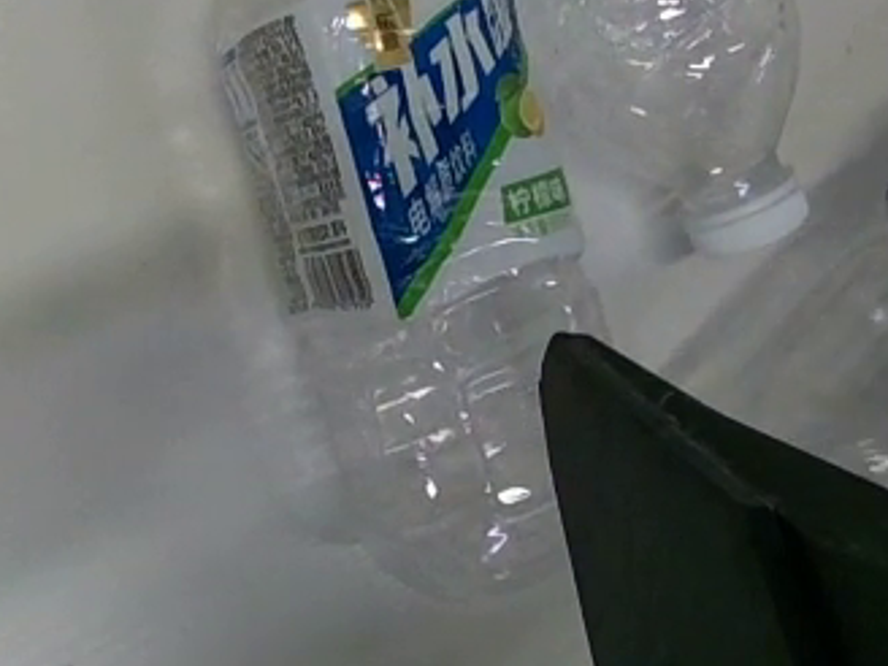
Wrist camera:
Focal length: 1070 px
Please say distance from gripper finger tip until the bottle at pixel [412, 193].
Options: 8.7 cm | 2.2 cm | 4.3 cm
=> 8.7 cm
